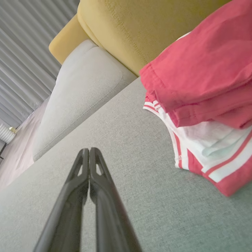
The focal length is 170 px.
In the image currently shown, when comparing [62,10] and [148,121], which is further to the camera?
[62,10]

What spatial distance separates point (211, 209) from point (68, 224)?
149 mm

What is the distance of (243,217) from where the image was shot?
0.490 ft

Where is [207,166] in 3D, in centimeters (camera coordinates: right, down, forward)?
(7.3, 3.8, 17.3)

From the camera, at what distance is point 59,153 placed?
1.334 feet

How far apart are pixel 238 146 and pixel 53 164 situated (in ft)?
1.128

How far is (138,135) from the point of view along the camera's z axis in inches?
10.86

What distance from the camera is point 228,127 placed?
19.3 centimetres

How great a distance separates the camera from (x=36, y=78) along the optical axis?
347.8 centimetres

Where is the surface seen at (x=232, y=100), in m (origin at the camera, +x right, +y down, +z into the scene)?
(0.089, -0.021, 0.169)

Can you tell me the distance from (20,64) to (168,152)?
398.0 centimetres

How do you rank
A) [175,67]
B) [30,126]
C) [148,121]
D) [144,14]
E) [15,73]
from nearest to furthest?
[175,67]
[148,121]
[144,14]
[30,126]
[15,73]

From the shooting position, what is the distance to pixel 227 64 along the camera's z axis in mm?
178

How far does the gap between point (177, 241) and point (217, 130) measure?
0.116m

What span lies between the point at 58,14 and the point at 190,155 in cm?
379.8

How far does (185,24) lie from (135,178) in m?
0.472

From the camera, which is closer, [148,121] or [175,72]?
[175,72]

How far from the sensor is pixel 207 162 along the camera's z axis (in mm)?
176

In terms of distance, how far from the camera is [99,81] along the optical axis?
0.691 meters

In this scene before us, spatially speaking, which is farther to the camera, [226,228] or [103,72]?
[103,72]

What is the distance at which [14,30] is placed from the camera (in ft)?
9.802

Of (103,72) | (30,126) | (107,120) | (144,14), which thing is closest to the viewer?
(107,120)

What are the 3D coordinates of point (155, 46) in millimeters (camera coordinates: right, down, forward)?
(79, -224, 535)
